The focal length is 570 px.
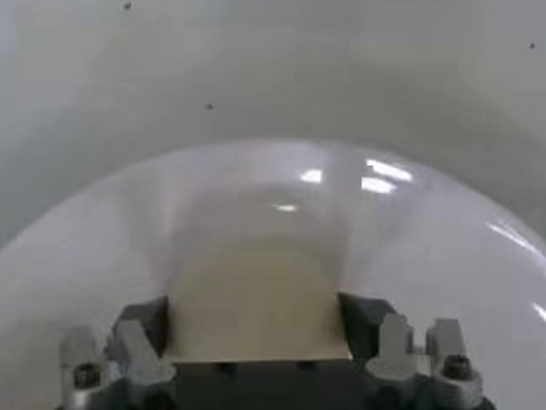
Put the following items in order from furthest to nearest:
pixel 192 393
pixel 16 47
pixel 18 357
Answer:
pixel 16 47 > pixel 18 357 > pixel 192 393

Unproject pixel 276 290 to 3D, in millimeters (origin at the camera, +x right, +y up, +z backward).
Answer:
(1, -35, -237)

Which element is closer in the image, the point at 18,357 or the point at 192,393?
the point at 192,393

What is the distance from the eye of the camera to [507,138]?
0.277 meters

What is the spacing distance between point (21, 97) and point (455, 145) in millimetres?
203

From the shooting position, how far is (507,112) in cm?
27.9

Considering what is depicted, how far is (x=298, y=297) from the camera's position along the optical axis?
0.781 ft

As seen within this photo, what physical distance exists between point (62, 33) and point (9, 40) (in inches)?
0.96

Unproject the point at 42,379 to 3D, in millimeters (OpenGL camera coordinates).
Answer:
(-95, -71, -231)

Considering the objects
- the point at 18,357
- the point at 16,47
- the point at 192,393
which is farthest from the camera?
the point at 16,47

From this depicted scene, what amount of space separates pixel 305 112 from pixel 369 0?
6.5cm

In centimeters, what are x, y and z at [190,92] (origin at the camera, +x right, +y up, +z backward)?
(-3.9, 5.2, -26.2)

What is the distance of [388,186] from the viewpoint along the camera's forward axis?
0.248 metres

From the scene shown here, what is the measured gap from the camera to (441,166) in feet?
0.894

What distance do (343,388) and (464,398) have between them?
0.104 feet

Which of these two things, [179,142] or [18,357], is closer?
[18,357]

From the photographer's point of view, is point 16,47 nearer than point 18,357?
No

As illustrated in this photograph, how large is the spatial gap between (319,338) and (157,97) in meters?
0.129

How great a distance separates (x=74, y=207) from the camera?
223 mm

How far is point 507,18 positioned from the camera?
283 millimetres

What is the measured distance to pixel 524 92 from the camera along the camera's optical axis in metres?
0.280

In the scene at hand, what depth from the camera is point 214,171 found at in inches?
9.24

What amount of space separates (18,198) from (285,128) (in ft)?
0.409
